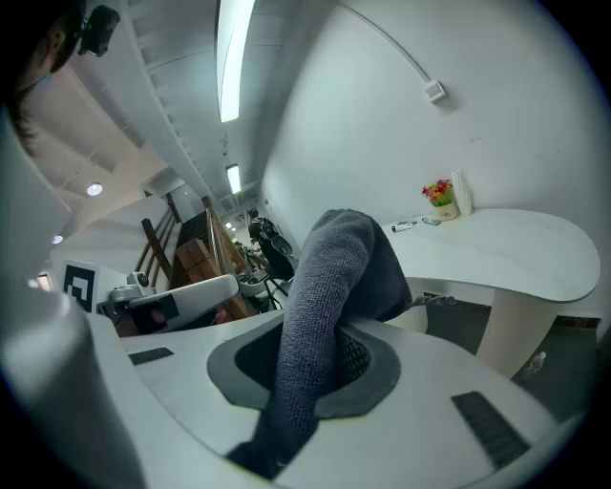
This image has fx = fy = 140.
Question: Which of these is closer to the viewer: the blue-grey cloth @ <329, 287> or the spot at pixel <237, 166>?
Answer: The blue-grey cloth @ <329, 287>.

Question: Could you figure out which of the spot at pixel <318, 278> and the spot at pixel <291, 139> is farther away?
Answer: The spot at pixel <291, 139>.

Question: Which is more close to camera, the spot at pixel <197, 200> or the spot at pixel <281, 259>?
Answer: The spot at pixel <281, 259>.

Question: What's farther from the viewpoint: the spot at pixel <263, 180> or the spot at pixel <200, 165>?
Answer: The spot at pixel <263, 180>.

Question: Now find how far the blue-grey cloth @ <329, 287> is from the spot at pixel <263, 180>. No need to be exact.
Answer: 3.4m.

